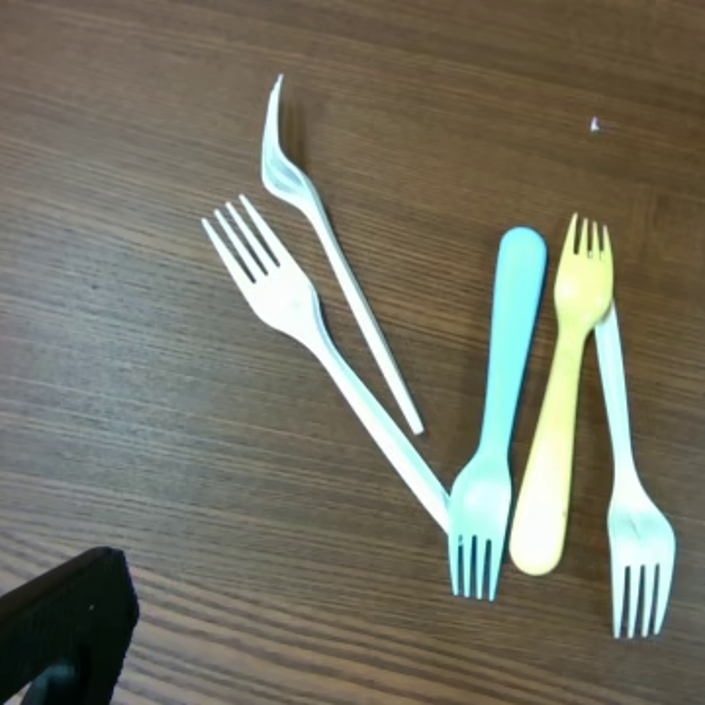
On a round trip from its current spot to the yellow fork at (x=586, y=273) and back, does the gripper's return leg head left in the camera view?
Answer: yes
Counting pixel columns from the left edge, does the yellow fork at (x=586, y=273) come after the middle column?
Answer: yes
